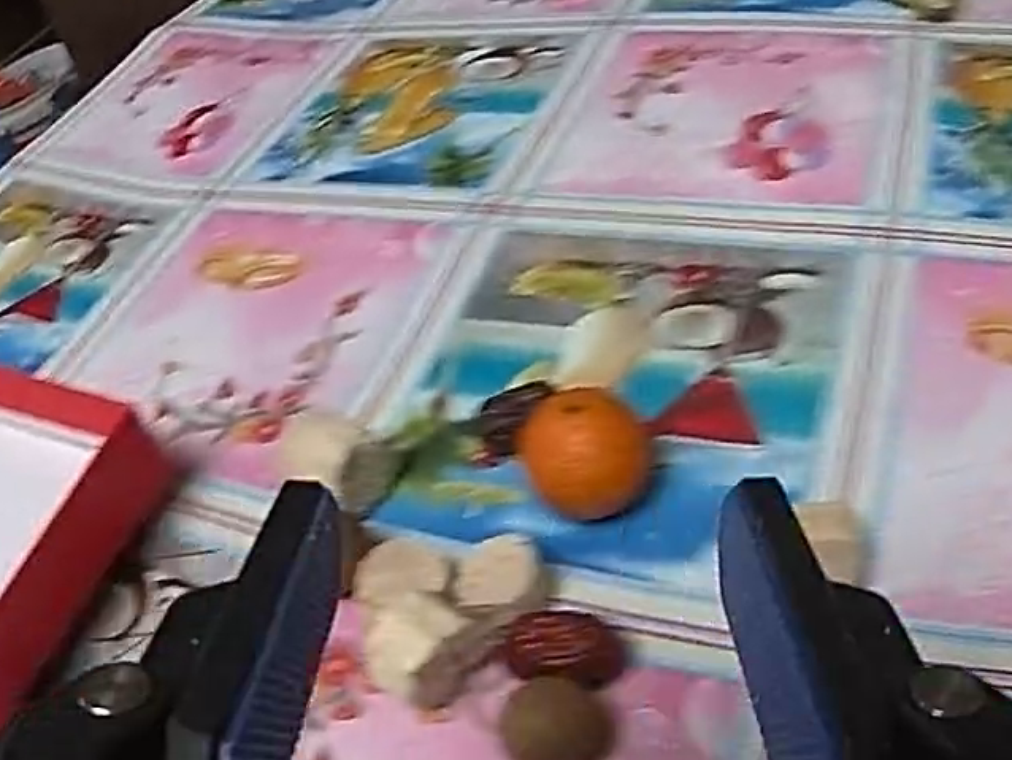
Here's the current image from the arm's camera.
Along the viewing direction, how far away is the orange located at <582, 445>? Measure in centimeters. around 23.7 centimeters
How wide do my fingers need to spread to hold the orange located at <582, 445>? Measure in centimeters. around 3.4 centimeters
